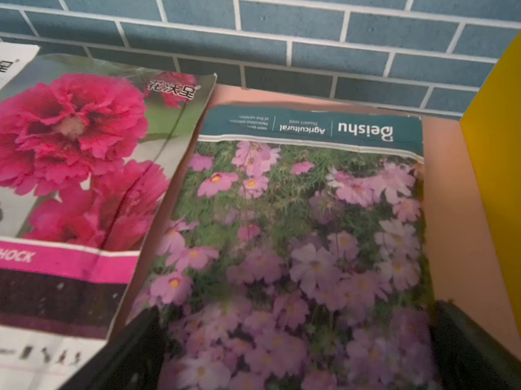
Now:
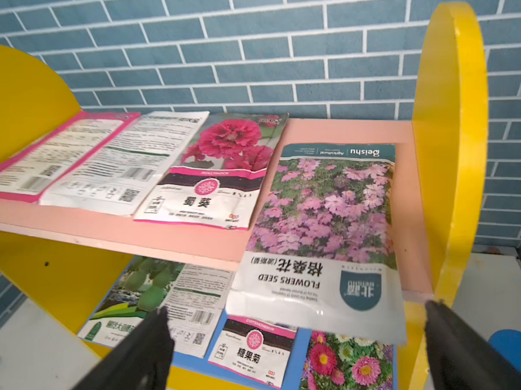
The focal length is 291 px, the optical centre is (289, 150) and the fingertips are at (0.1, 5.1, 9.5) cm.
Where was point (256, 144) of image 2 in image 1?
[130, 157]
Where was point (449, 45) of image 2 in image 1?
out of view
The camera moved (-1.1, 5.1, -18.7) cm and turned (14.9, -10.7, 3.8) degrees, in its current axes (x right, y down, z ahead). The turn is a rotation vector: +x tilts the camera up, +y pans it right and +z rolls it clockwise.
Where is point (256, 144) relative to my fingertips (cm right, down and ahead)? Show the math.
Match in image 1: (130, 157)
Lens distortion: small
Without the rotation = (130, 157) rotated by (-14.9, 10.7, -3.8) degrees = (193, 240)
Parallax in y = 240 - 144 = 96 px
Pixels from centre = 240 - 150 = 90 px
Depth = (focal length · move down - pixels from centre · move ahead) / parallax = (291 · 5.1 - 90 · (-18.7)) / 96 = (1484.1 - (-1683)) / 96 = 3167.1 / 96 = 33.0 cm
Right of the camera = (x - centre x) · depth / focal length = (256 - 289) · 33.0 / 291 = -3.7 cm
Down from the camera = (y - centre y) · depth / focal length = (144 - 150) · 33.0 / 291 = -0.7 cm
Offset = (right, down, depth) - fingertips = (-3.7, -0.7, 33.0) - (0.1, 5.1, 9.5) = (-3.8, -5.8, 23.5) cm
Would the fingertips close on that exact spot? no
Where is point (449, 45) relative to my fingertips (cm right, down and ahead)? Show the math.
Match in image 1: out of view, so can't triangulate
Depth by eye ≈ 17.5 cm
Right of the camera ≈ 9.6 cm
Down from the camera ≈ -5.9 cm
Offset = (right, down, depth) - fingertips = (9.6, -5.9, 17.5) - (0.1, 5.1, 9.5) = (9.5, -11.0, 8.0) cm
Would the fingertips close on that exact spot? no
